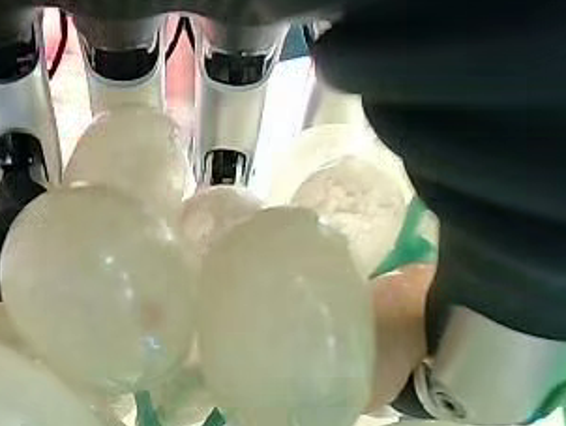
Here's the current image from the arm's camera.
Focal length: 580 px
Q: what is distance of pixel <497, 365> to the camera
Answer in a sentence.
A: The camera's distance to pixel <497, 365> comes out to 0.081 meters.
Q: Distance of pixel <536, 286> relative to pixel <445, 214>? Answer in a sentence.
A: Between pixel <445, 214> and pixel <536, 286>, the distance is 0.013 meters.
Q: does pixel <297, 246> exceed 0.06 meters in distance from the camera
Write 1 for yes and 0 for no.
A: 1
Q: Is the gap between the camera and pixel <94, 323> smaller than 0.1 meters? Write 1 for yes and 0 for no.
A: 1
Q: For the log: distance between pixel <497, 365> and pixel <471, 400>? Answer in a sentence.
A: The estimated distance from pixel <471, 400> to pixel <497, 365> is 0.007 meters.
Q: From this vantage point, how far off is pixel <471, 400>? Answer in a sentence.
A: Looking through the camera, pixel <471, 400> is about 0.084 meters away.
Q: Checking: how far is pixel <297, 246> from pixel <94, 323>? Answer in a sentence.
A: The distance of pixel <297, 246> from pixel <94, 323> is about 0.029 meters.
